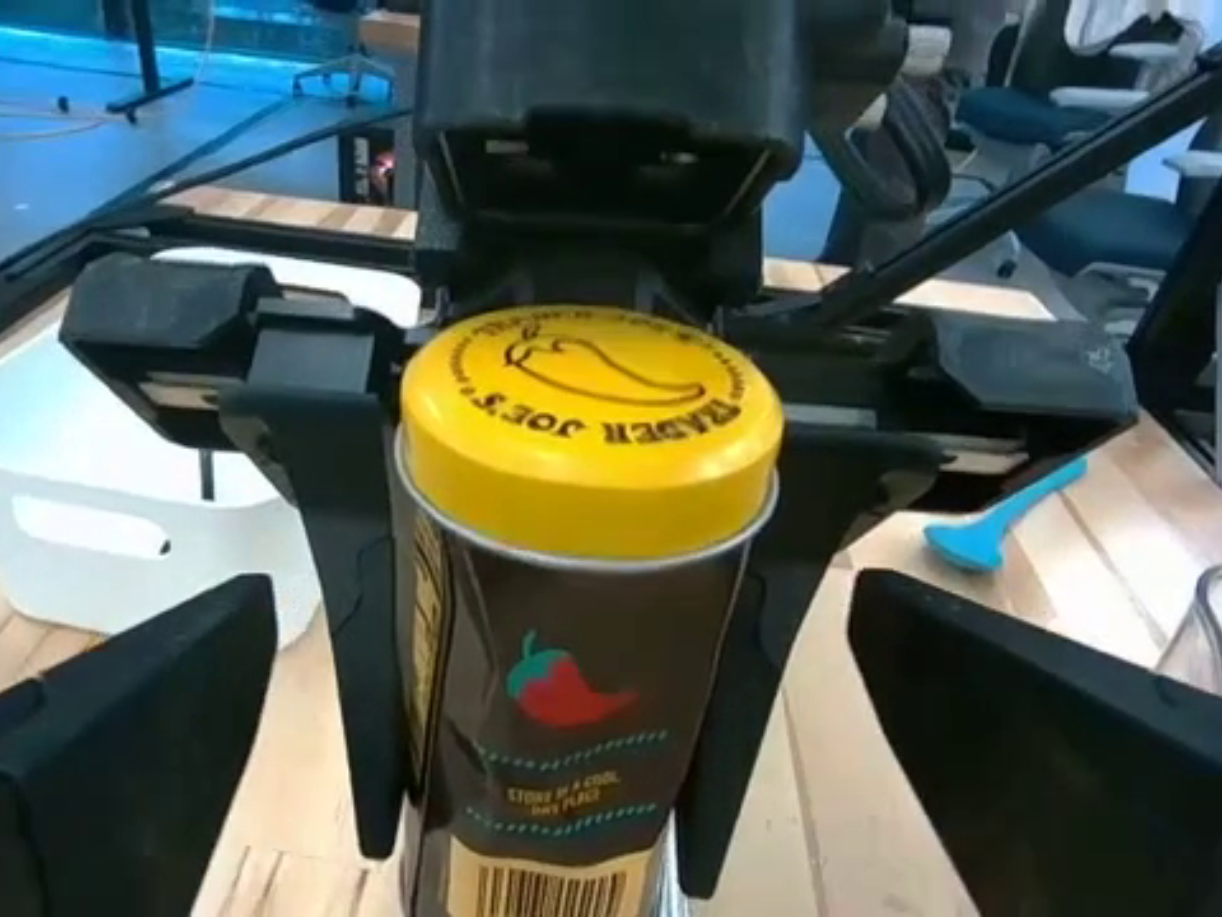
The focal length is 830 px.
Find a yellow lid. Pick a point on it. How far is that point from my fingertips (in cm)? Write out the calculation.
Where the fingertips would meet: at (578, 611), depth ≈ 11.0 cm
Yellow lid: at (589, 419), depth ≈ 9.3 cm
Ahead = object depth - fingertip depth = 9.3 - 11.0 = -1.7 cm
Right of the fingertips ≈ 0.0 cm
Down from the fingertips ≈ -2.4 cm
Straight-line distance = sqrt(ahead^2 + right^2 + down^2) = sqrt((-1.7)^2 + 0.0^2 + (-2.4)^2) = 2.9 cm
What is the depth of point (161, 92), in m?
4.19
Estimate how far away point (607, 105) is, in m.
0.09
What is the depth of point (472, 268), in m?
0.14
